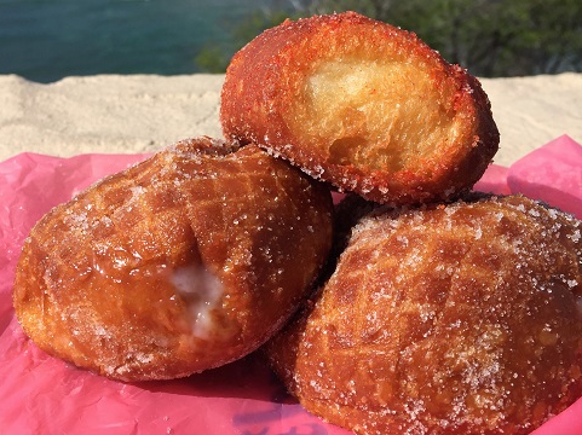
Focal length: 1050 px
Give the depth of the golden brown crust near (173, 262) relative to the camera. It's 0.279 meters away.
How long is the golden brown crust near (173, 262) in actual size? close to 0.090 meters
